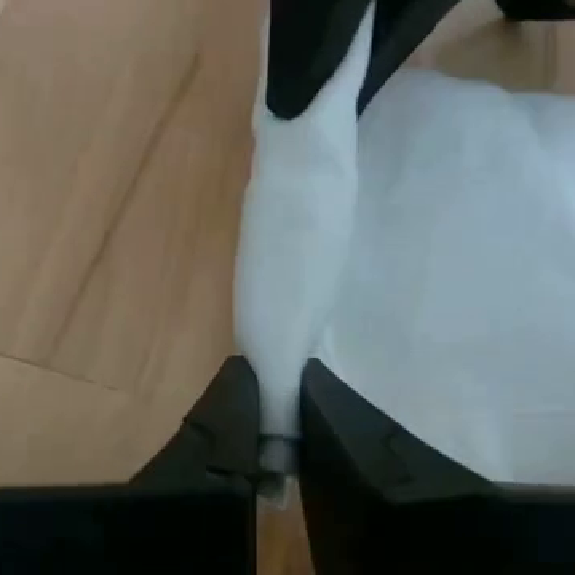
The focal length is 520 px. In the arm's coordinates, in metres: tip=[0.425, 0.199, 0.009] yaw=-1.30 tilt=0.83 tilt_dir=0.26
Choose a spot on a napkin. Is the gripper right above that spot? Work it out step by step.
Napkin: at (519, 272)
Where the gripper would land: (276, 394)
Gap right in the image ≈ 0.065 m
Gap up in the image ≈ 0.033 m
Image right, in the arm's axes = (cos(yaw), sin(yaw)) = (cos(-1.30), sin(-1.30)) = (0.267, -0.964)
Image up, in the arm's axes = (-sin(yaw), cos(yaw)) = (0.964, 0.267)
Move = gap right · image right + gap up · image up = 0.065 · (0.267, -0.964) + 0.033 · (0.964, 0.267) = (0.049, -0.054) m
Goal = tip + move = (0.425, 0.199) + (0.049, -0.054) = (0.474, 0.145) m
Length of the move = √(0.049² + (-0.054)²) = 0.073 m
Lined up (within 0.02 m)? 0.073 ≥ 0.02, so no
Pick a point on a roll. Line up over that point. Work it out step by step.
Roll: at (296, 240)
Where the gripper would land: (276, 394)
Gap right in the image ≈ 0.004 m
Gap up in the image ≈ 0.030 m
Image right, in the arm's axes = (cos(yaw), sin(yaw)) = (cos(-1.30), sin(-1.30)) = (0.267, -0.964)
Image up, in the arm's axes = (-sin(yaw), cos(yaw)) = (0.964, 0.267)
Move = gap right · image right + gap up · image up = 0.004 · (0.267, -0.964) + 0.030 · (0.964, 0.267) = (0.030, 0.004) m
Goal = tip + move = (0.425, 0.199) + (0.030, 0.004) = (0.455, 0.203) m
Length of the move = √(0.030² + 0.004²) = 0.030 m
Lined up before moving (within 0.02 m)? 0.030 ≥ 0.02, so no
